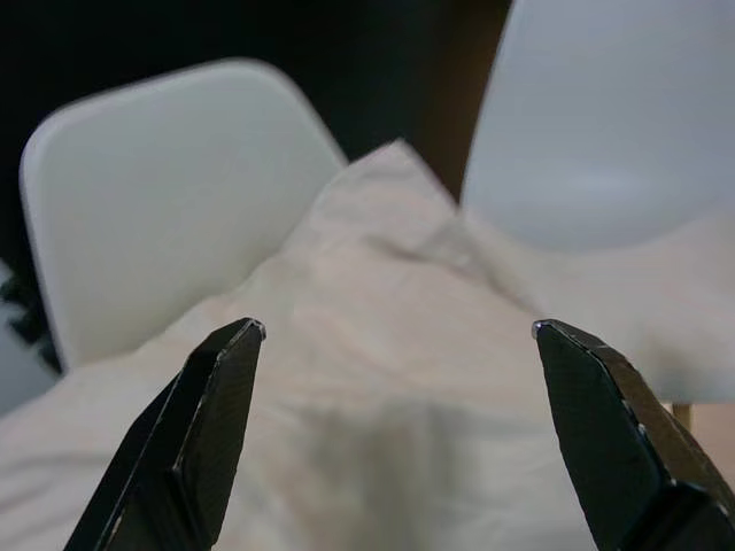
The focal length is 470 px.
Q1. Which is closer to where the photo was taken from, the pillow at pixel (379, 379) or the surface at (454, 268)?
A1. The pillow at pixel (379, 379) is in front.

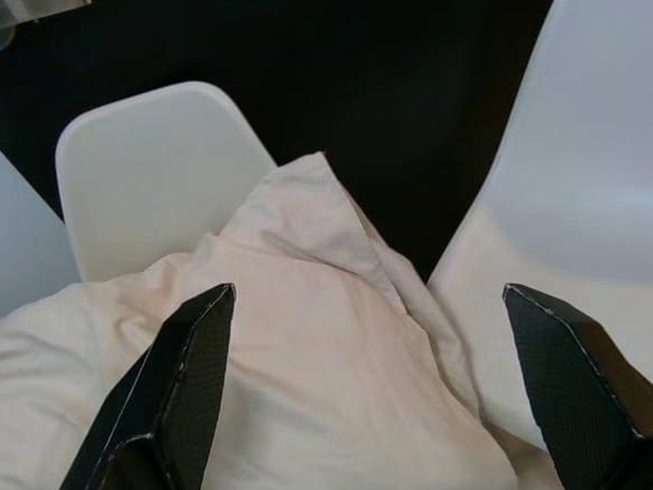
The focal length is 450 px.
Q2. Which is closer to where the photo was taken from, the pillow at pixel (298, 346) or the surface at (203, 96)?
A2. The pillow at pixel (298, 346) is in front.

